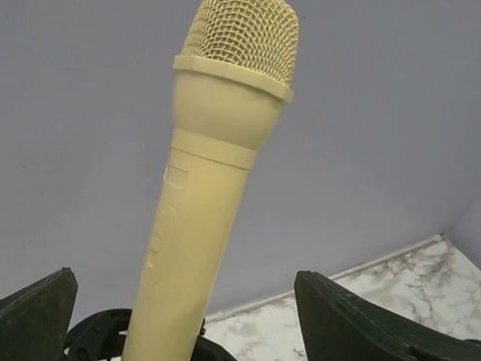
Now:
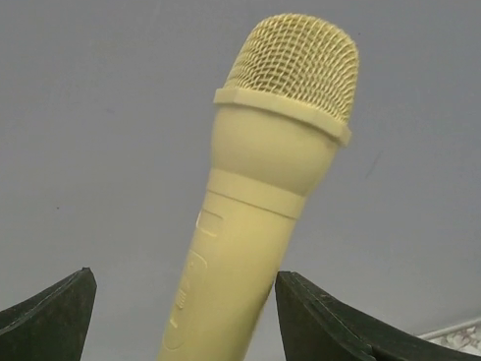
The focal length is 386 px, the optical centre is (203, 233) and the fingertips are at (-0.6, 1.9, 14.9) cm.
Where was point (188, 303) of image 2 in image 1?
[162, 247]
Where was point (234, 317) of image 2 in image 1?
[199, 258]
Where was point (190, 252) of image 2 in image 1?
[160, 202]
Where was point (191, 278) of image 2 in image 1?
[163, 226]
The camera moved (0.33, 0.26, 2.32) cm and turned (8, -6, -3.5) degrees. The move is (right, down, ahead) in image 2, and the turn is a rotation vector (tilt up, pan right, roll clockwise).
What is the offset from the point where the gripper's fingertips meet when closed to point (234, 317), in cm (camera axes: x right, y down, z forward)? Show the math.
Match in image 1: (199, 258)
Lens distortion: small
Without the rotation = (199, 258) rotated by (-8, 6, 3.5) degrees = (237, 314)
Shift in x = 237 - 234 = 3 px, too small to triangulate
Depth by eye ≈ 13.1 cm
Right of the camera = (x - centre x) · depth / focal length = (234 - 203) · 13.1 / 386 = 1.1 cm
Down from the camera = (y - centre y) · depth / focal length = (317 - 233) · 13.1 / 386 = 2.9 cm
Offset = (right, down, depth) - fingertips = (1.1, 2.9, 13.1) - (-0.6, 1.9, 14.9) = (1.7, 1.0, -1.8) cm
Between the fingers? yes
